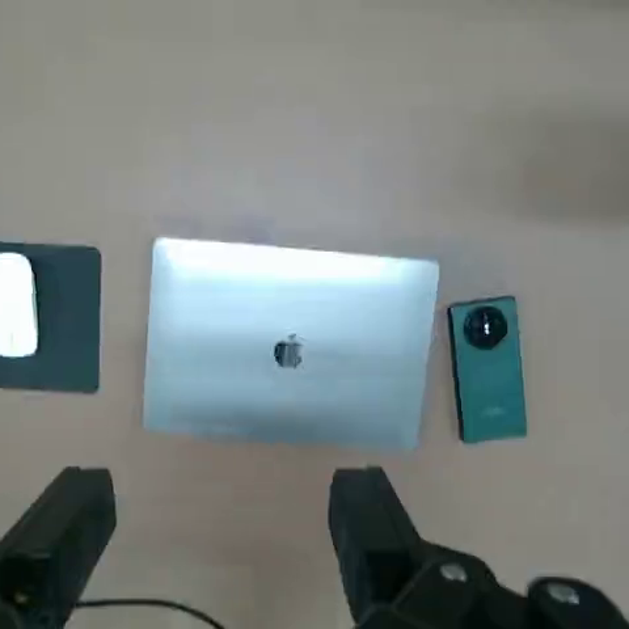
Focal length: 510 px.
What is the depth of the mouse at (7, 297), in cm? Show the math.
True span ≈ 11.3 cm
Edge pixels: (5, 252), (10, 356)
Span in the image = √((10 − 5)² + (356 − 252)²) = 104 px
Depth = focal length × true span / span in the image = 510 × 11.3 / 104 = 55.4 cm
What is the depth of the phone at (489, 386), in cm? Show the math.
True span ≈ 15.2 cm
Edge pixels: (481, 301), (494, 438)
Span in the image = √((494 − 481)² + (438 − 301)²) = 138 px
Depth = focal length × true span / span in the image = 510 × 15.2 / 138 = 56.2 cm
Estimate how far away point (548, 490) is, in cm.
57.2
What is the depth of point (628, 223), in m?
0.54
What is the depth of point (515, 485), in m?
0.57
